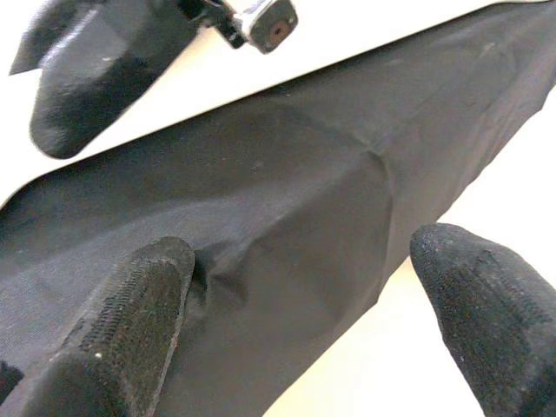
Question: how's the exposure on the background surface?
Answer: Very bright, mostly blown out to white

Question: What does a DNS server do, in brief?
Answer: Translates domain names into IP addresses

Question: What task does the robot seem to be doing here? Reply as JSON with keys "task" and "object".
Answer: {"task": "handling or folding fabric", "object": "dark cloth"}

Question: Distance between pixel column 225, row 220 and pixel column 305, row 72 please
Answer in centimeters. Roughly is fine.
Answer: Somewhere around 13 cm.

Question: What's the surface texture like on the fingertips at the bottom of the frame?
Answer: They have a knitted, ribbed fabric-like texture.

